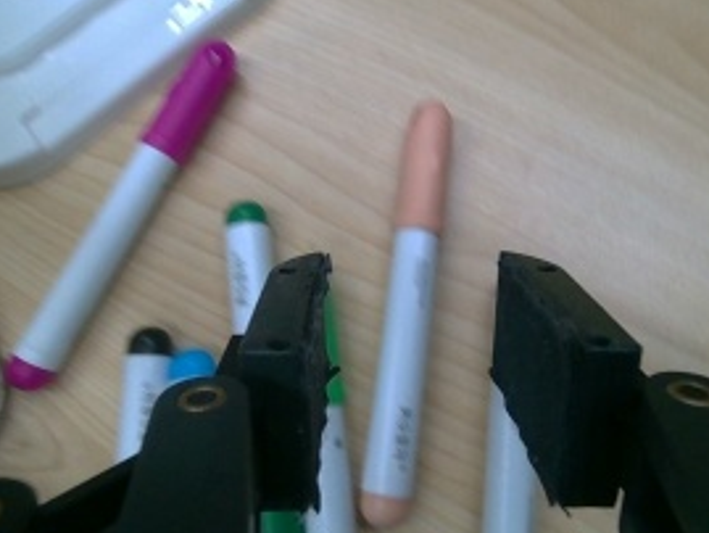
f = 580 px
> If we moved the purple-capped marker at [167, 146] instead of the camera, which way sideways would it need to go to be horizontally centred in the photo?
right
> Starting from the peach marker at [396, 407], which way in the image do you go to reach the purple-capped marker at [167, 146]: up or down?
up
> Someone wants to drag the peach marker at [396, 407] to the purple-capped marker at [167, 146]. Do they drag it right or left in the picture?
left
